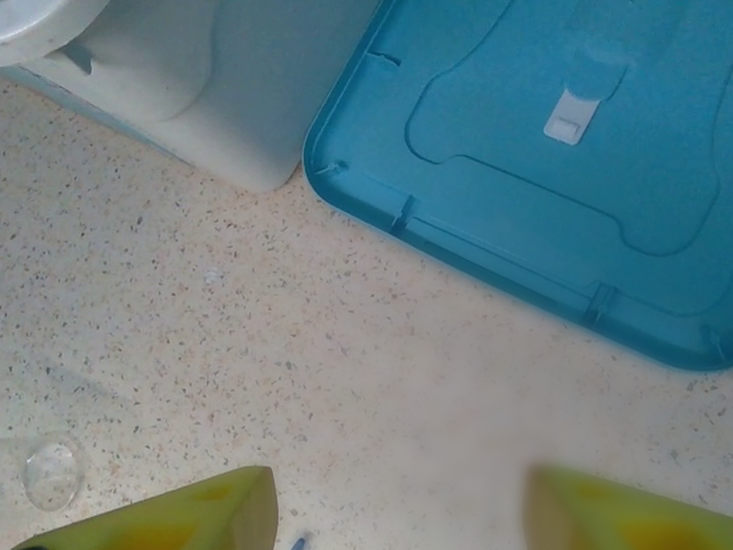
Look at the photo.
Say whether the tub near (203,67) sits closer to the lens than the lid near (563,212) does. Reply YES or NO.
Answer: YES.
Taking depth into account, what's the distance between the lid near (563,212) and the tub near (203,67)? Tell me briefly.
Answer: roughly 17.3 cm
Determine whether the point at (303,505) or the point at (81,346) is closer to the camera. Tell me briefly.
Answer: The point at (303,505) is closer to the camera.
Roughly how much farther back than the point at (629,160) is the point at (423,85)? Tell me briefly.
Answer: My estimate is 4.0 cm.
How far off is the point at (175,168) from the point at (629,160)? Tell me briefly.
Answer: Roughly 25.9 cm in a straight line.
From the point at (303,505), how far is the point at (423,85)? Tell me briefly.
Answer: Roughly 23.2 cm.
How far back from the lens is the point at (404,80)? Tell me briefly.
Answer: It's roughly 29.5 cm from the lens.
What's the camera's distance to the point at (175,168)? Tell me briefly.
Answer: It's roughly 33.0 cm from the lens.
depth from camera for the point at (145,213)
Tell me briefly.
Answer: That's 32.7 cm.
